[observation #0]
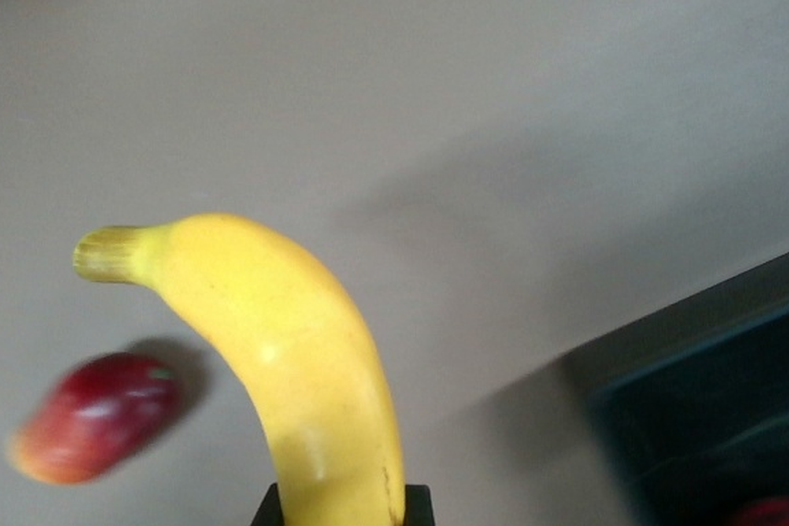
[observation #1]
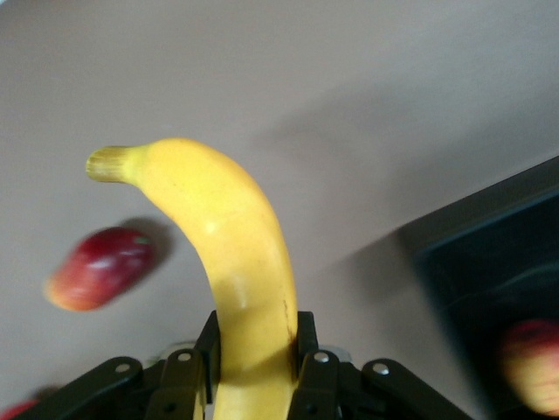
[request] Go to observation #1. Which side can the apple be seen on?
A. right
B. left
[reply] B
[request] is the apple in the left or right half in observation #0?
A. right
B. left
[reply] B
